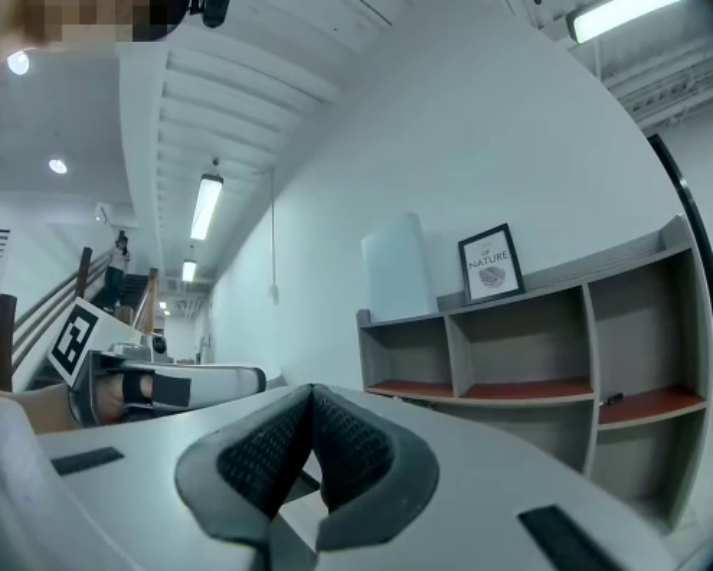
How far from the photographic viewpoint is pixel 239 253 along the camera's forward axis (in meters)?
2.421

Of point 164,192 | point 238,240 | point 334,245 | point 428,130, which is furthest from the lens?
point 238,240

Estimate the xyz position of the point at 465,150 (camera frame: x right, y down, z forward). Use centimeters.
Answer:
(37.8, -43.9, 63.8)

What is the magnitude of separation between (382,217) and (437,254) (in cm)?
29.9

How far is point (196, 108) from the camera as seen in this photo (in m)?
1.066

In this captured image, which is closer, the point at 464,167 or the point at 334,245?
the point at 464,167

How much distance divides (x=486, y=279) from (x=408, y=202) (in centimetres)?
41.0

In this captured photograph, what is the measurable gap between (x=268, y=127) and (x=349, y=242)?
4.421ft

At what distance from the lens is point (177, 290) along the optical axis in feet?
11.252

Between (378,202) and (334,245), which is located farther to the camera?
(334,245)

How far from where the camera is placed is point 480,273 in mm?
574

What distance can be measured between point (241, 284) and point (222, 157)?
1382mm

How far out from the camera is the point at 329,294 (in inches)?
44.32

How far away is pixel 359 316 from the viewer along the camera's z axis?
2.528 ft

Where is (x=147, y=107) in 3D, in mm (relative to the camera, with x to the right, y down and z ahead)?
(-1245, -1139, 731)

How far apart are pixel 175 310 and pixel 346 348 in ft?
14.842

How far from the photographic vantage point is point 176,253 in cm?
295.5

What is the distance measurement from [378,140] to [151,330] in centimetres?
419.8

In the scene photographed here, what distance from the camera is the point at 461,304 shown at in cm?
63.6

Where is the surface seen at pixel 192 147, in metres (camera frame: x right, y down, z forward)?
(-1.383, -1.223, 1.365)

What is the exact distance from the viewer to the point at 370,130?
37.65 inches

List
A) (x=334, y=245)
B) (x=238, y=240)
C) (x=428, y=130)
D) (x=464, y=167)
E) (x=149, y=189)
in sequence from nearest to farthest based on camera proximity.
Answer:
(x=464, y=167), (x=428, y=130), (x=334, y=245), (x=149, y=189), (x=238, y=240)

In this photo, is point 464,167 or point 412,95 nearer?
point 464,167
